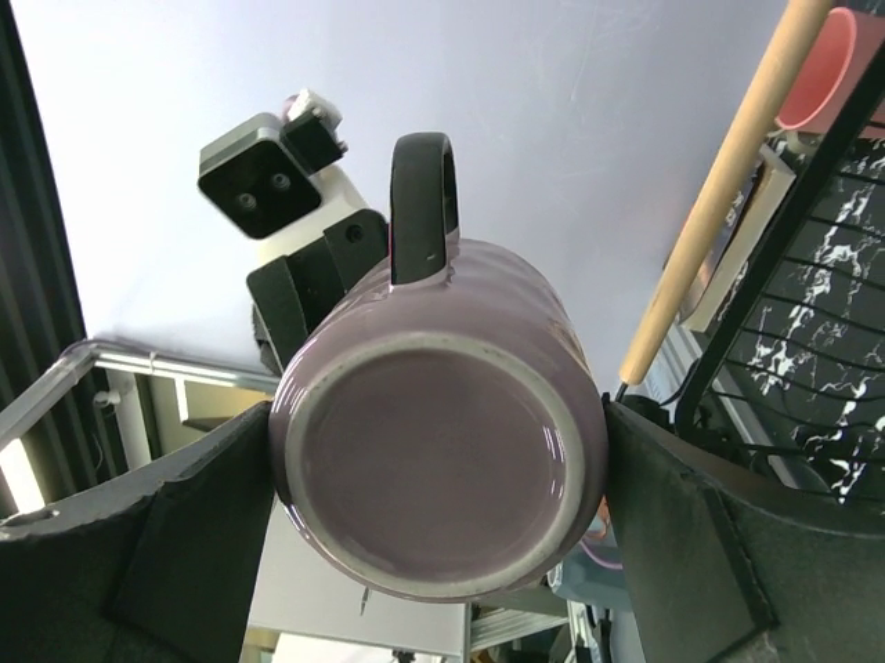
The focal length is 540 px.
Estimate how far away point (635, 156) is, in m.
0.703
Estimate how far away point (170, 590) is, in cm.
8.2
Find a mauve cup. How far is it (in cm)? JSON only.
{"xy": [440, 445], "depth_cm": 12.5}
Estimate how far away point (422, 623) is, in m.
2.322
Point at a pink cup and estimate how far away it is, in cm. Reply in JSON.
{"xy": [849, 37], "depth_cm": 37.8}
